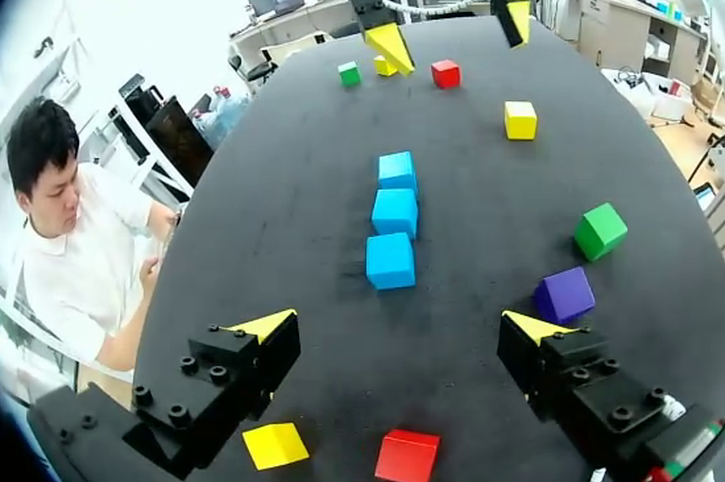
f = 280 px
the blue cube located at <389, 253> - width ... 3.2 centimetres
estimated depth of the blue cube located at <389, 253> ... 19.1 centimetres
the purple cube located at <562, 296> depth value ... 14.6 centimetres
